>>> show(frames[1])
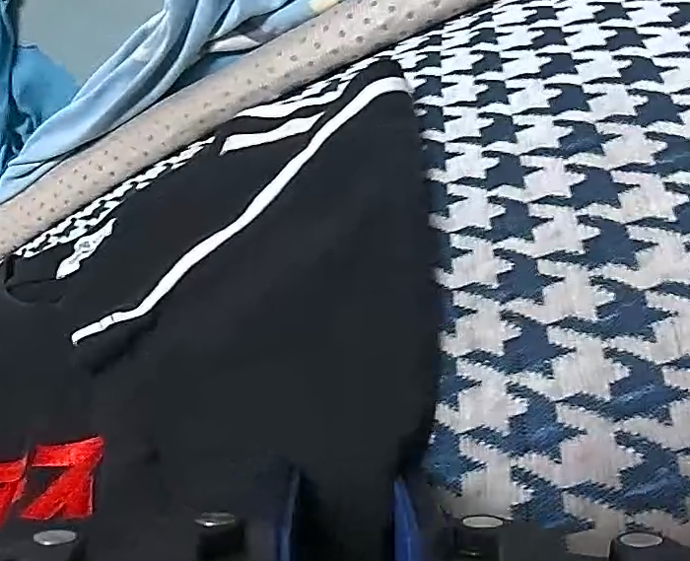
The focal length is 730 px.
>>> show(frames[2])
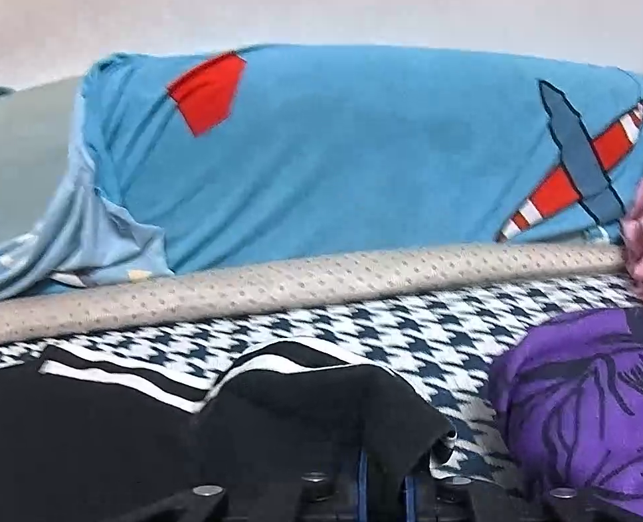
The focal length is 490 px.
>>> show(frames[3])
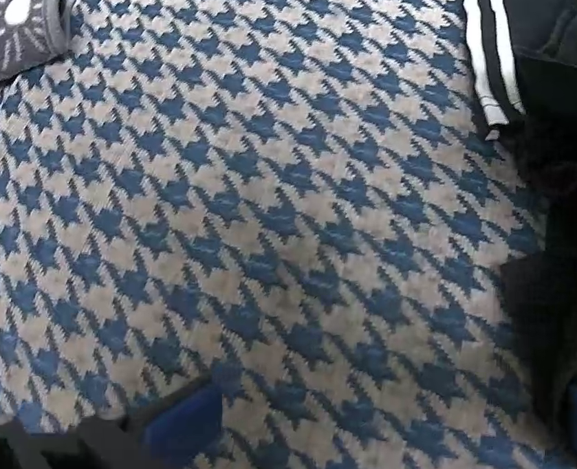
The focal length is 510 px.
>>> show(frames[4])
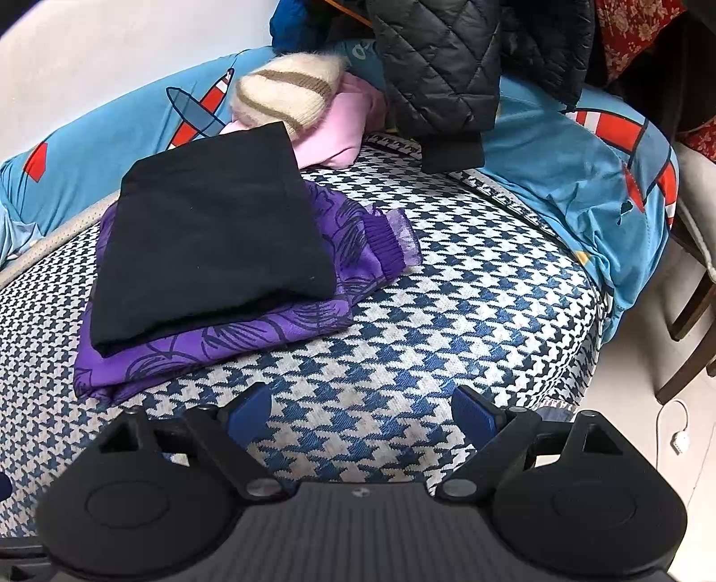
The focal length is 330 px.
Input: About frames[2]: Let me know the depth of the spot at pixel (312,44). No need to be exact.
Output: I'd estimate 36 centimeters.
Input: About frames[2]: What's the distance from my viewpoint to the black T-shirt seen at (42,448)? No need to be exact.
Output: Depth: 19 centimeters.
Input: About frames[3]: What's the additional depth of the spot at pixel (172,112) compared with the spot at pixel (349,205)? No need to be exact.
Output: Around 3 centimeters, I think.
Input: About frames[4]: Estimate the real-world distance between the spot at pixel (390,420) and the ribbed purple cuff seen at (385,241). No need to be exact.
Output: approx 13 centimeters
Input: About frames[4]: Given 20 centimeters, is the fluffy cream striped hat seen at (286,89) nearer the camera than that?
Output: no
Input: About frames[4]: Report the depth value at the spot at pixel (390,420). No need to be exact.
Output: The spot at pixel (390,420) sits about 21 centimeters away.
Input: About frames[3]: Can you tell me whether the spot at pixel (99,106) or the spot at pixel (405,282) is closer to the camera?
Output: I'd say the spot at pixel (405,282).
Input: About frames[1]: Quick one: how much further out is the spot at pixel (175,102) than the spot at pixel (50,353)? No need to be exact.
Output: 9 centimeters more distance.
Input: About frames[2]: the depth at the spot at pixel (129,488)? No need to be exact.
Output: The camera is 17 centimeters from the spot at pixel (129,488).
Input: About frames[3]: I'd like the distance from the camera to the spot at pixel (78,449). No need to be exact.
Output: It's about 9 centimeters away.
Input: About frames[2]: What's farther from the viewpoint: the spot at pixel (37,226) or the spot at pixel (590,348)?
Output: The more distant is the spot at pixel (37,226).
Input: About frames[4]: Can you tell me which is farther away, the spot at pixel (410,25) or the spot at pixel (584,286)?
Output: The spot at pixel (584,286) is further away.
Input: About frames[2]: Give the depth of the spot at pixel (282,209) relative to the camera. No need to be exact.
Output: About 34 centimeters from the camera.
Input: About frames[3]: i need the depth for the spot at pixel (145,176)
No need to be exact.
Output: Depth: 22 centimeters.
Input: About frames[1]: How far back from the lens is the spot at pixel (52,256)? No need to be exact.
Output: I'd estimate 35 centimeters.
